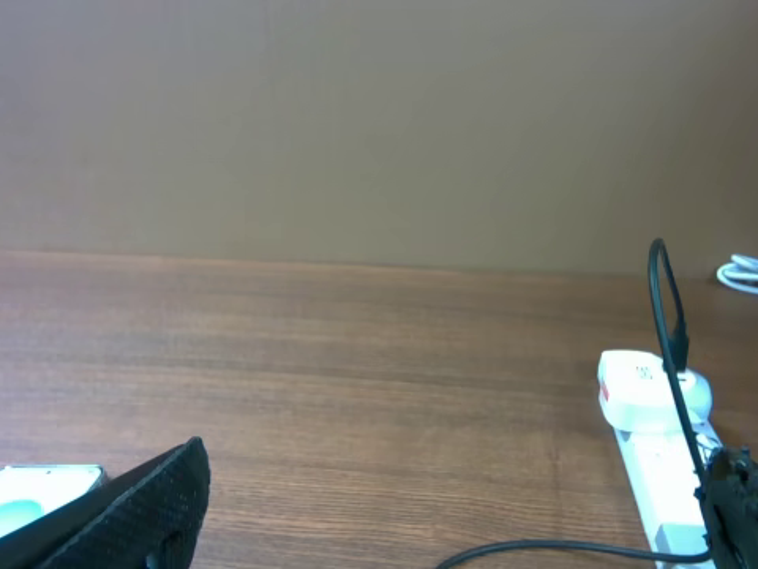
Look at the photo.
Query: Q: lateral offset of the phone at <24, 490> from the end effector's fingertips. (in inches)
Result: 10.4 to the left
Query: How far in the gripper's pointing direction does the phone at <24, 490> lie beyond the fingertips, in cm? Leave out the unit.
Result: 15.5
